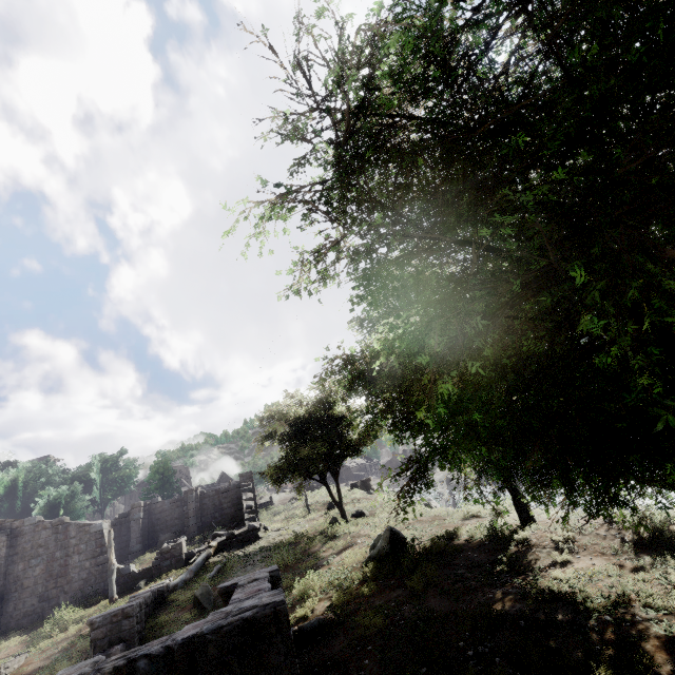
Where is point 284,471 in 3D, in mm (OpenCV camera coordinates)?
(-3482, 8791, 22062)

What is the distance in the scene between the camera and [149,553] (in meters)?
25.9

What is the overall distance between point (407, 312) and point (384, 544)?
11748 millimetres

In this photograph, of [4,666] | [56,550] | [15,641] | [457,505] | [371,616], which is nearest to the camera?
[371,616]

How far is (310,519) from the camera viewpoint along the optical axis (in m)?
26.8

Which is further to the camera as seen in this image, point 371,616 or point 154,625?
point 154,625

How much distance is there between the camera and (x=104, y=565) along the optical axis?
20484mm

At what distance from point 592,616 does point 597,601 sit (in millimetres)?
519

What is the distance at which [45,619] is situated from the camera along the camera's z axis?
18688 mm

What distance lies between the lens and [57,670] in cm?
1177

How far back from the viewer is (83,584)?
19875 millimetres

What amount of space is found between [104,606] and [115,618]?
8293 mm

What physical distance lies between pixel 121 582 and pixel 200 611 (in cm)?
1024

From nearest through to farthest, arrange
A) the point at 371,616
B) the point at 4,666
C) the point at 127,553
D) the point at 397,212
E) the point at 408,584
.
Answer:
1. the point at 397,212
2. the point at 371,616
3. the point at 408,584
4. the point at 4,666
5. the point at 127,553

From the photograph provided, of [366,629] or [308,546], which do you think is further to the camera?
[308,546]

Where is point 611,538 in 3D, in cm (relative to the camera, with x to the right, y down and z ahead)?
(832, 611, 1026)

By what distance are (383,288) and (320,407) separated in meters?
19.1

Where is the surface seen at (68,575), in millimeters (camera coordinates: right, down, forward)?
(-15919, 14050, 19938)

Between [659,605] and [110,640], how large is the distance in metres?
16.0

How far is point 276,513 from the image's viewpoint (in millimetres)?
38531

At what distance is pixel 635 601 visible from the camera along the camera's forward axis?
695 cm

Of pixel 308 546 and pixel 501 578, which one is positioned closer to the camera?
pixel 501 578

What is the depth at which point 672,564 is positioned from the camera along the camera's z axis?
819 centimetres
